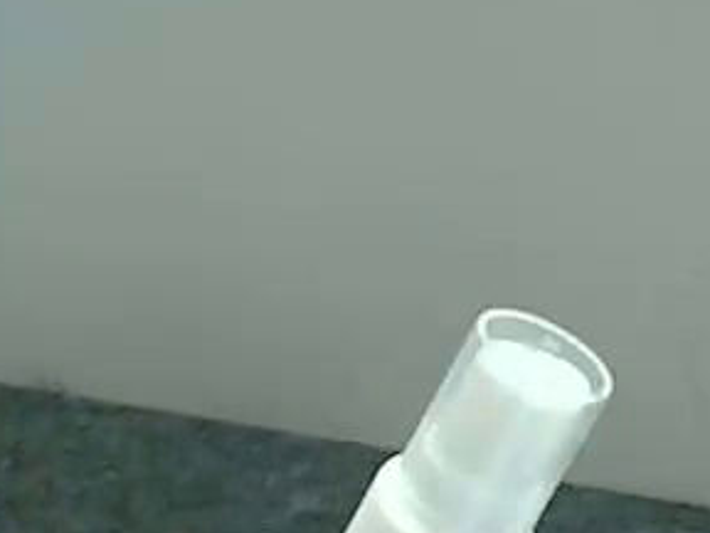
1. Give the depth of pixel (173,512) relative to the camera.
316 millimeters.
2. Looking at this photo, what's the depth of pixel (75,304)?
350 millimeters.
3. Q: distance between pixel (136,102) and pixel (104,470)?
108 millimeters.
